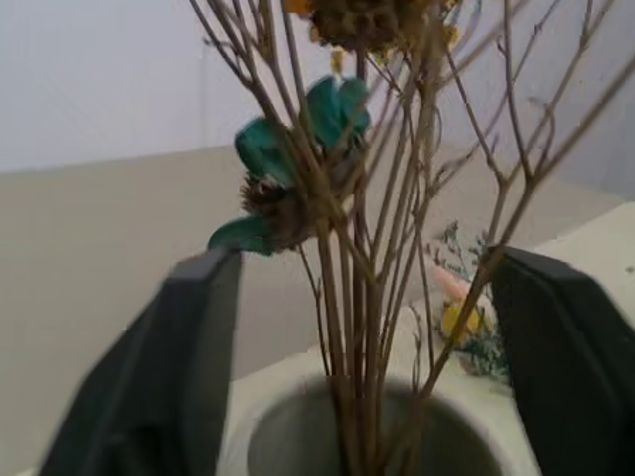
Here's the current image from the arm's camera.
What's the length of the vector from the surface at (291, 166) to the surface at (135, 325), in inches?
2.4 inches
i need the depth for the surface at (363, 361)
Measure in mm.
The surface at (363, 361) sits about 136 millimeters away.
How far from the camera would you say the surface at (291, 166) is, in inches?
5.0 inches from the camera.
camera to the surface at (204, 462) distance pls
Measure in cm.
Its depth is about 7.4 centimeters.
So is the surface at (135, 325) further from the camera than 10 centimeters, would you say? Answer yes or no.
No
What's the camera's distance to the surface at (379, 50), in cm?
Estimated at 12.9 centimeters.
